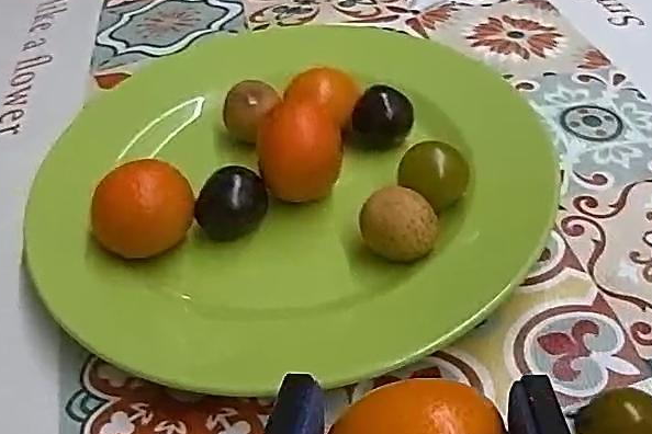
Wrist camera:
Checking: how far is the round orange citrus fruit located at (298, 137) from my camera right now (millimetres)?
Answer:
It's 243 mm away.
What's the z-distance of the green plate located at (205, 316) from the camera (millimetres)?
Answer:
219 mm, roughly.
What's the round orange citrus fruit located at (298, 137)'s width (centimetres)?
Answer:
Best guess: 3.1 cm.
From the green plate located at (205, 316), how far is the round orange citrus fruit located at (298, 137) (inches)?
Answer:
Around 2.9 in, point to point.
